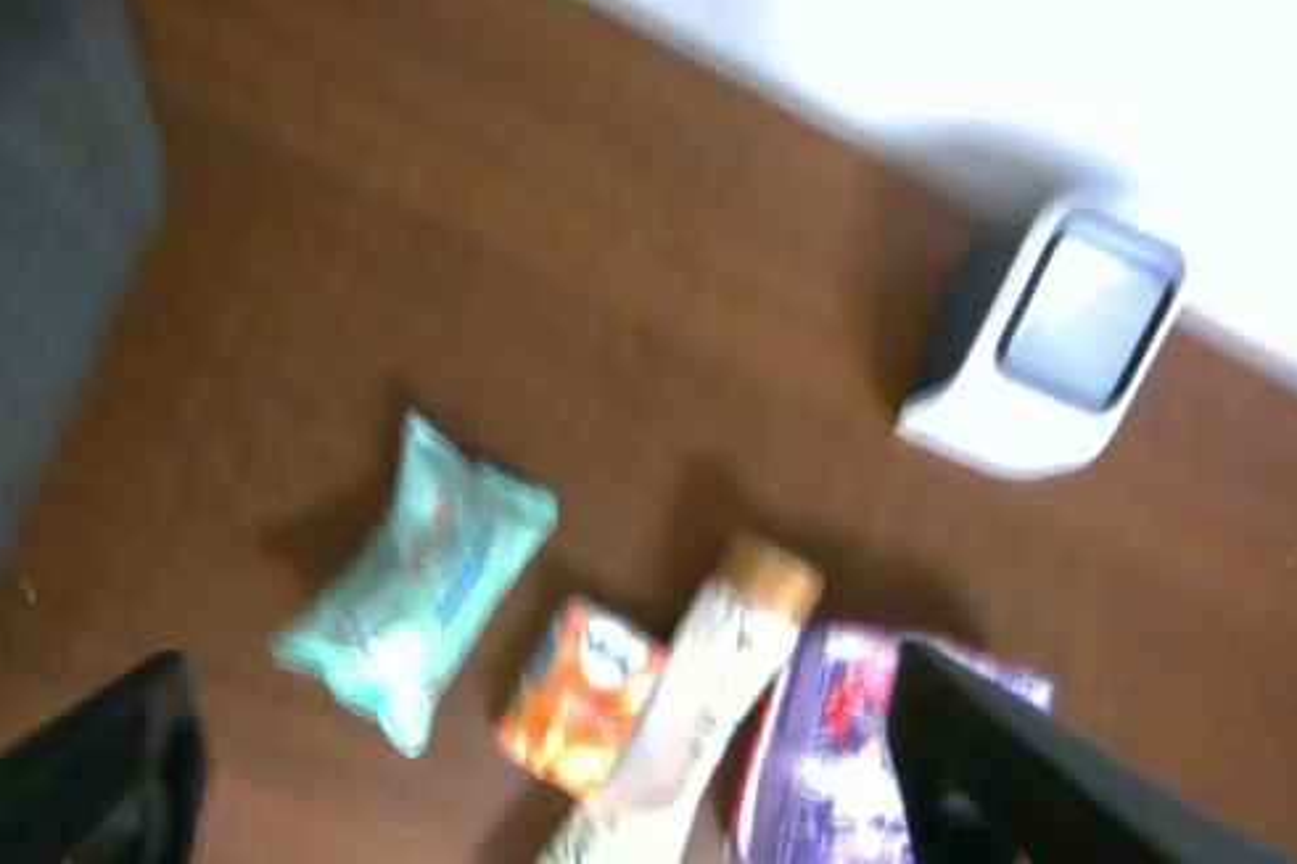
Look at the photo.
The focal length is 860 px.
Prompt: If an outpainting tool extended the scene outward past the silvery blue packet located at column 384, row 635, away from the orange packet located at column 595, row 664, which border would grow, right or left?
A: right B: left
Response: B

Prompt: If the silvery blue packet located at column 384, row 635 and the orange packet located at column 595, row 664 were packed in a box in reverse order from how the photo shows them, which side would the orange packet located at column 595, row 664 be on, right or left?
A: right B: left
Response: B

